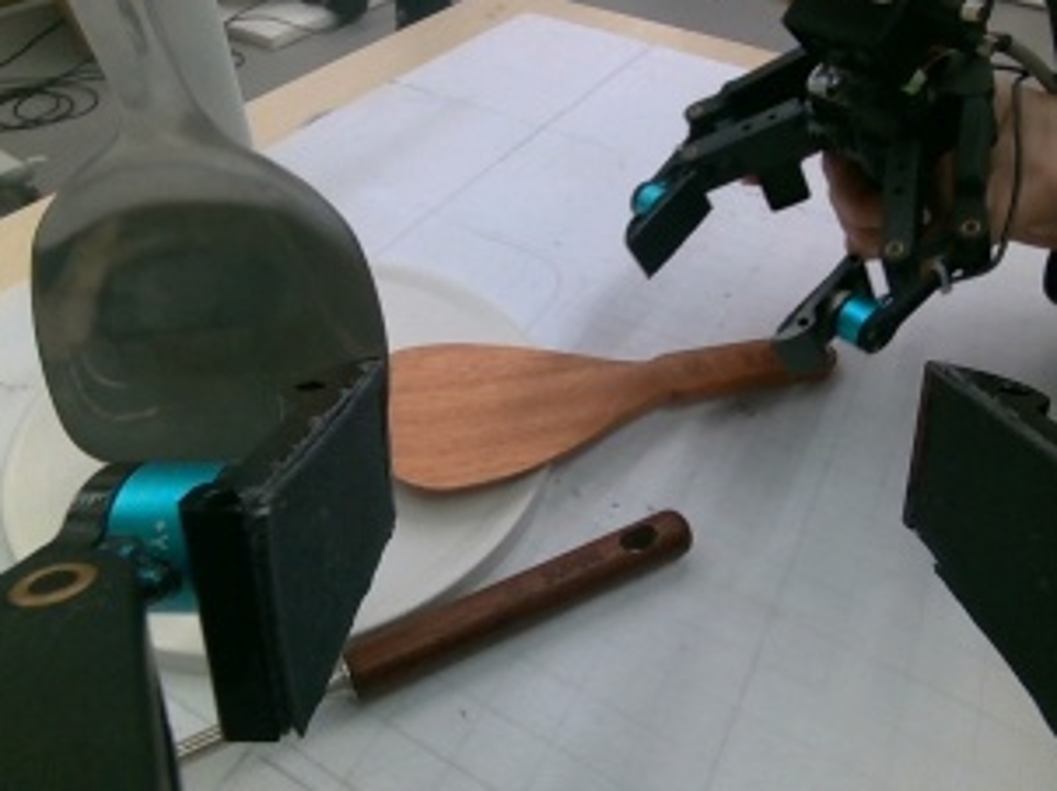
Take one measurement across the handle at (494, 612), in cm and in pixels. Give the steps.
Physical span ≈ 12.2 cm
Opposite edges: (352, 673), (687, 530)
Span in pixels = √((687 − 352)² + (673 − 530)²) = 364 px
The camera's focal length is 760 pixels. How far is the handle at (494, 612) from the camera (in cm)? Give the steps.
Depth = focal length × physical span ÷ span in pixels = 760 × 12.2 ÷ 364 = 25.5 cm
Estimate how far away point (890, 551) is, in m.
0.294
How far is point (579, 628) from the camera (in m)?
0.262
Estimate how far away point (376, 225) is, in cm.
42.7
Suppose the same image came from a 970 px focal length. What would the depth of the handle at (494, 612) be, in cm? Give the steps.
Depth = focal length × physical span ÷ span in pixels = 970 × 12.2 ÷ 364 = 32.5 cm
